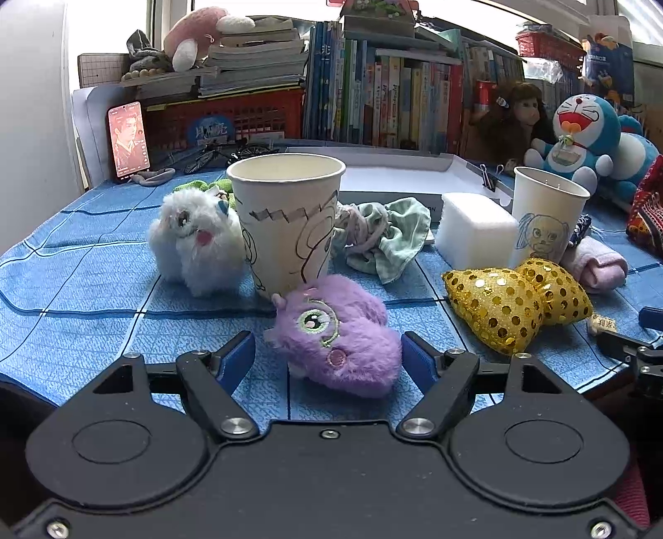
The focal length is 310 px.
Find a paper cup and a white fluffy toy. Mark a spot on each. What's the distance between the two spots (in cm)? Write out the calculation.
Paper cup: at (286, 195), depth ~ 16.3 cm
White fluffy toy: at (197, 244), depth ~ 19.3 cm
Gap across the image ~ 6.9 cm
Depth gap = 19.3 - 16.3 = 3.0 cm
Total distance = sqrt(gap across the image**2 + depth gap**2) = sqrt(6.9**2 + 3.0**2) = 7.5 cm
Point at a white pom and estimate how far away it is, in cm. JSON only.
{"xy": [231, 23], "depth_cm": 45.0}
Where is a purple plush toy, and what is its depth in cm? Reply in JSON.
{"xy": [332, 333], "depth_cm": 14.4}
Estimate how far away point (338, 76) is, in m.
0.555
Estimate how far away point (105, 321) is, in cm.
18.2
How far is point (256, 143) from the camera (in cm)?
57.4
